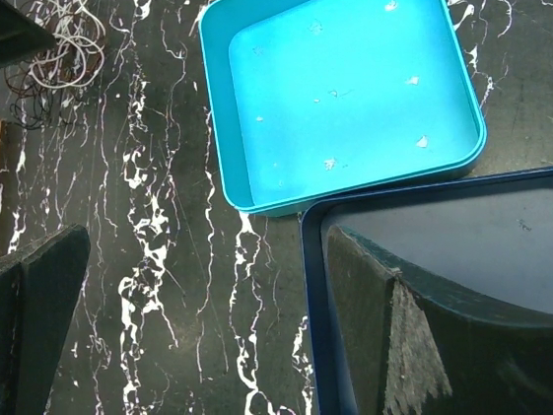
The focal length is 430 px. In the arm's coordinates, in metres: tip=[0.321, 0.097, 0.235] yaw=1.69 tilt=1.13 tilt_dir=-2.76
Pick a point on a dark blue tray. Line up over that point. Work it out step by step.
Dark blue tray: pixel (528, 235)
Going straight down, the gripper lands at: (350, 248)
Gap right in the image ≈ 0.120 m
Gap up in the image ≈ 0.006 m
Image right, in the arm's axes = (cos(yaw), sin(yaw)) = (cos(1.69), sin(1.69)) = (-0.119, 0.993)
Image up, in the arm's axes = (-sin(yaw), cos(yaw)) = (-0.993, -0.119)
Move = gap right × image right + gap up × image up = 0.120 × (-0.119, 0.993) + 0.006 × (-0.993, -0.119) = (-0.020, 0.118) m
New position = tip + move = (0.321, 0.097) + (-0.020, 0.118) = (0.301, 0.215) m
Length of the move = √((-0.020)² + 0.118²) = 0.120 m
Lined up before the move (within 0.02 m)? 0.120 ≥ 0.02, so no
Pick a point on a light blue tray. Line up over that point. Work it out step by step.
Light blue tray: pixel (346, 111)
Going straight down, the gripper lands at: (350, 248)
Gap right in the image ≈ 0.005 m
Gap up in the image ≈ 0.111 m
Image right, in the arm's axes = (cos(yaw), sin(yaw)) = (cos(1.69), sin(1.69)) = (-0.119, 0.993)
Image up, in the arm's axes = (-sin(yaw), cos(yaw)) = (-0.993, -0.119)
Move = gap right × image right + gap up × image up = 0.005 × (-0.119, 0.993) + 0.111 × (-0.993, -0.119) = (-0.111, -0.008) m
New position = tip + move = (0.321, 0.097) + (-0.111, -0.008) = (0.210, 0.089) m
Length of the move = √((-0.111)² + (-0.008)²) = 0.111 m
Lined up before the move (within 0.02 m)? 0.111 ≥ 0.02, so no
